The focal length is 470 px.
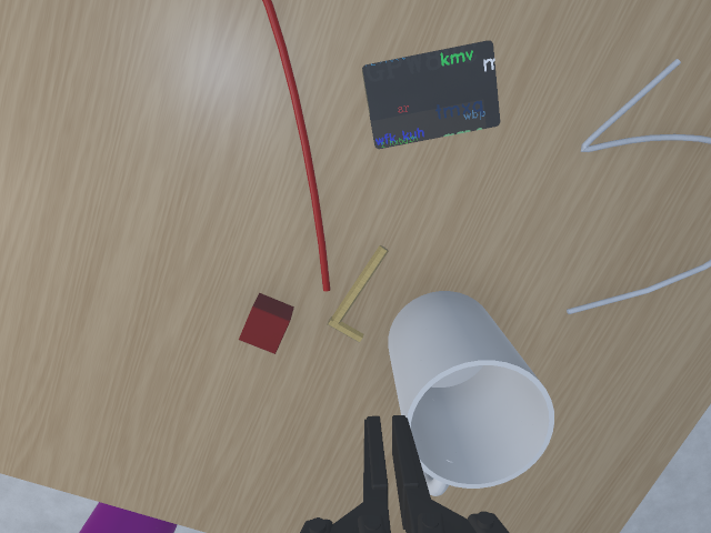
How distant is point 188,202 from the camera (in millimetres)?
326

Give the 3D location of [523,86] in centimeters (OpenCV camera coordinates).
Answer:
(11.1, -11.9, 30.8)

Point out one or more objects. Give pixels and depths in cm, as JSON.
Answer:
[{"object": "mug", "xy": [469, 404], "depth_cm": 34.0}, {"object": "cube", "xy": [267, 323], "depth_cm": 32.3}, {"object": "card", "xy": [432, 94], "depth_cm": 30.8}, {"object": "hex key", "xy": [354, 294], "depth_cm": 34.1}]

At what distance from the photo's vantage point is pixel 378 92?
1.005ft

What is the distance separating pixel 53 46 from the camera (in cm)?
29.5

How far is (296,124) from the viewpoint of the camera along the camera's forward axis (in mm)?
312

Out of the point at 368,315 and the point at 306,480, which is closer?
the point at 368,315

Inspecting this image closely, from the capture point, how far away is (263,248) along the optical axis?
33.6 centimetres

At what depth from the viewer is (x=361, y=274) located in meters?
0.339

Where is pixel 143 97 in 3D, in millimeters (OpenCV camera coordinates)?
(-139, -111, 305)

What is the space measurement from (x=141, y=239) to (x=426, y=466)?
244mm

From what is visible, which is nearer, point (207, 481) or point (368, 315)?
point (368, 315)

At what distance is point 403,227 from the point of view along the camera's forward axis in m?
0.334

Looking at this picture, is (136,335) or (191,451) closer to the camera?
(136,335)

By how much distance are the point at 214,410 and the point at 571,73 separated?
14.12 inches

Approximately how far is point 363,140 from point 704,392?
13.49 inches

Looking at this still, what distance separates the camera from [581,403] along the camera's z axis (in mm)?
380

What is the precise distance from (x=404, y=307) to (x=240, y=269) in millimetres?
125
